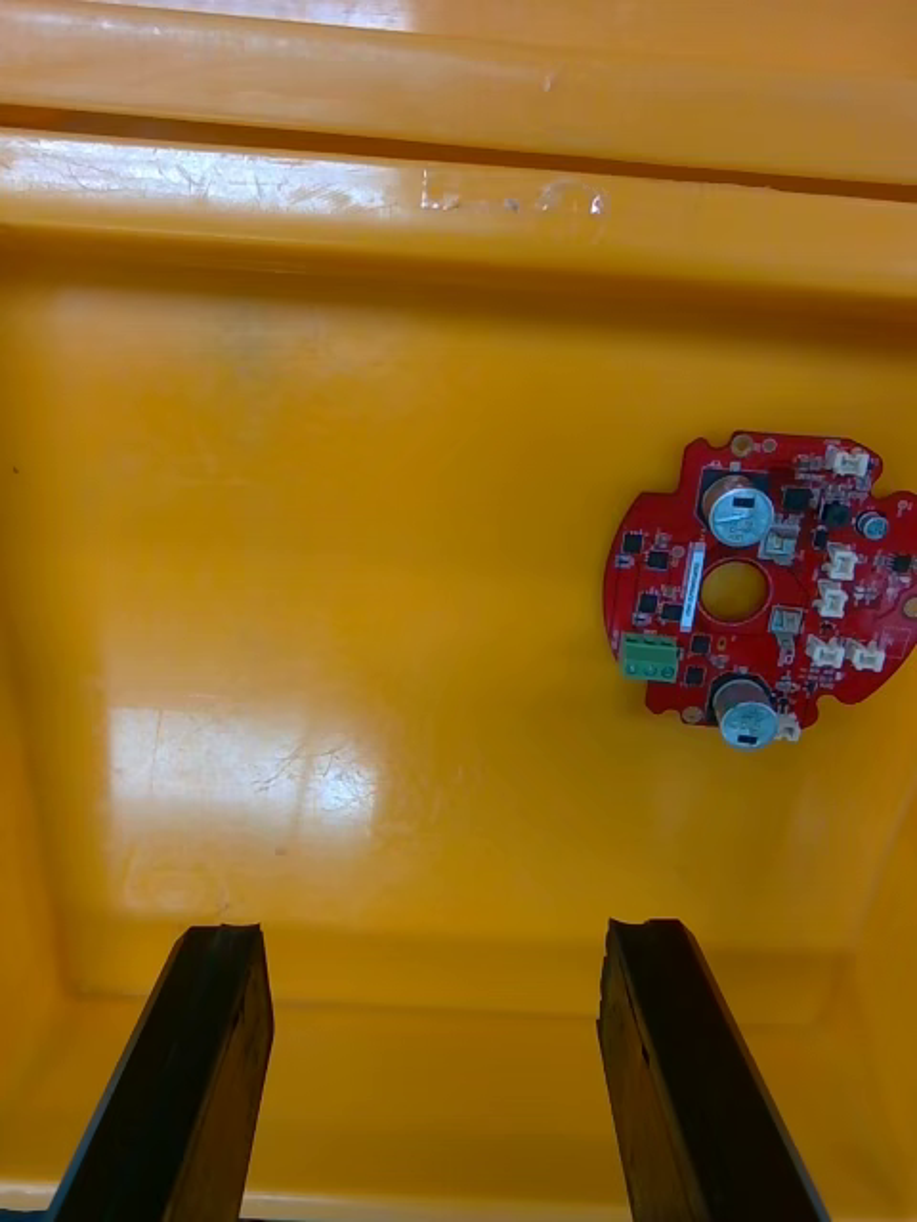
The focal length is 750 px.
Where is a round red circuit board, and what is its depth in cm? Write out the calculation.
Location: (755, 583)
Opposite edges: (760, 436), (760, 692)
Span in pixels = 692 - 436 = 256 px
Actual span ≈ 7.7 cm
Depth = focal length · actual span / span in pixels = 750 · 7.7 / 256 = 22.6 cm
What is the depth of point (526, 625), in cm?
23.0
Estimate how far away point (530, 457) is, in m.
0.209
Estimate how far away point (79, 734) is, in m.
0.246
